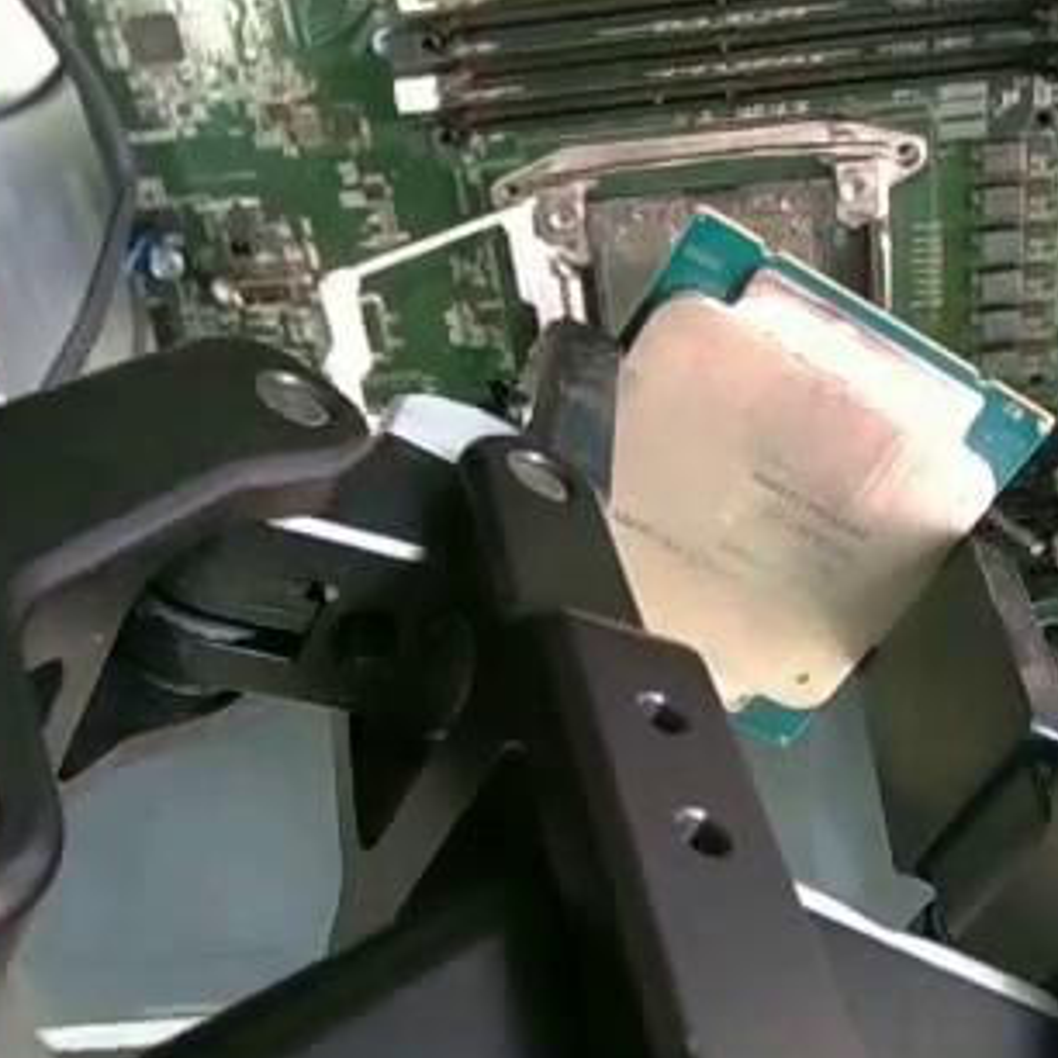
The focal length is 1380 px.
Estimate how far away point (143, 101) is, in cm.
31.7
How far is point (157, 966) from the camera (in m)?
0.28
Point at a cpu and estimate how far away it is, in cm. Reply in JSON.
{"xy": [800, 503], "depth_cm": 14.8}
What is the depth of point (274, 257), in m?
0.34
